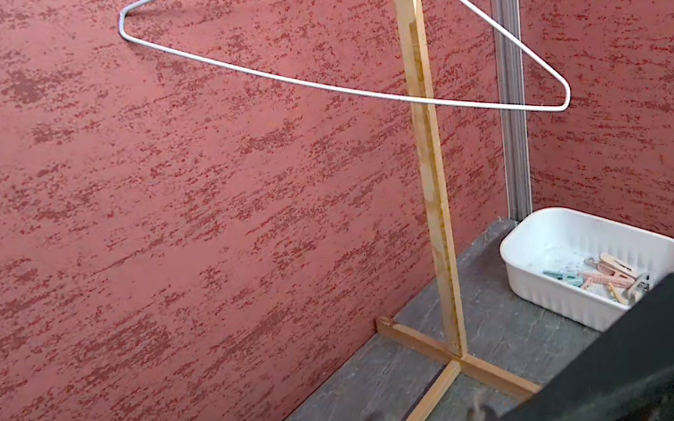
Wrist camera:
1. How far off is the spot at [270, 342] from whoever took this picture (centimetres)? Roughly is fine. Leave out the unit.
64
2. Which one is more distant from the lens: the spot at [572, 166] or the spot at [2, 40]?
spot at [572, 166]
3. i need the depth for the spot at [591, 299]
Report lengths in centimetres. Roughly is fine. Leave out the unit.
63
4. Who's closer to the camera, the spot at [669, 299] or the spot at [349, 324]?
spot at [669, 299]
